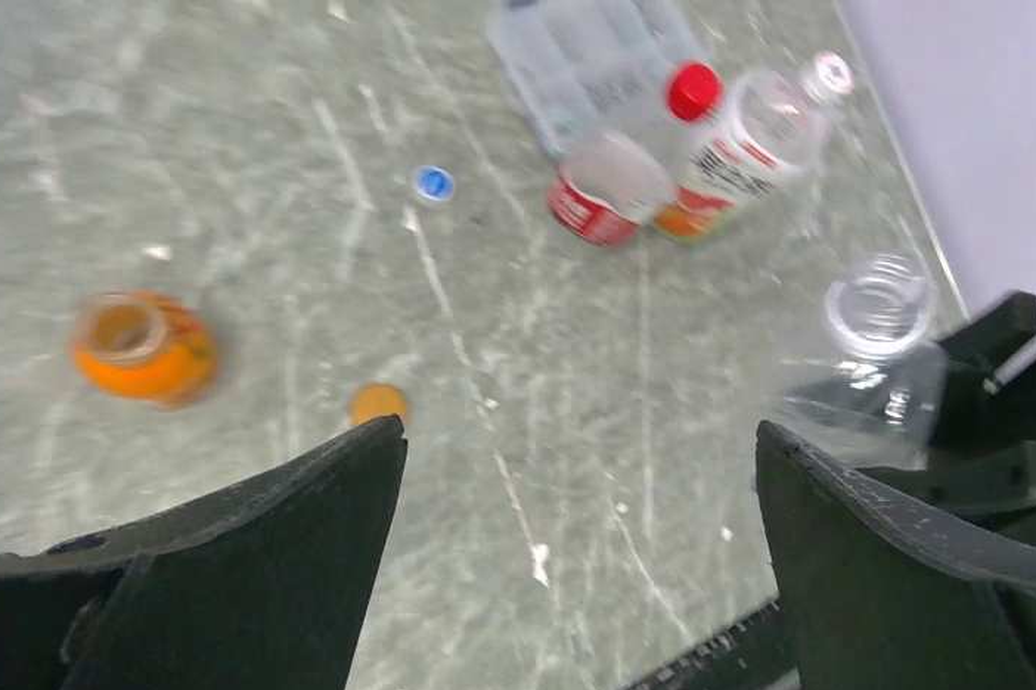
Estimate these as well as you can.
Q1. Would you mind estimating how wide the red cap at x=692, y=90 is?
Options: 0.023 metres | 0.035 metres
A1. 0.035 metres

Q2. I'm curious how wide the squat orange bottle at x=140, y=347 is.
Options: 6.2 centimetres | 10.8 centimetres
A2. 6.2 centimetres

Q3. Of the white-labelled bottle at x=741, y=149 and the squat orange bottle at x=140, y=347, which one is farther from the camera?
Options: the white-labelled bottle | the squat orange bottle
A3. the white-labelled bottle

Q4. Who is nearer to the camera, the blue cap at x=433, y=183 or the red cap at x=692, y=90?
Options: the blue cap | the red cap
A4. the red cap

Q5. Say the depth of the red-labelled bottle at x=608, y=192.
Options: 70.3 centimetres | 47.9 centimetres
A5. 47.9 centimetres

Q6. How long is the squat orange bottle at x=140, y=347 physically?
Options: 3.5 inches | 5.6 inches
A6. 3.5 inches

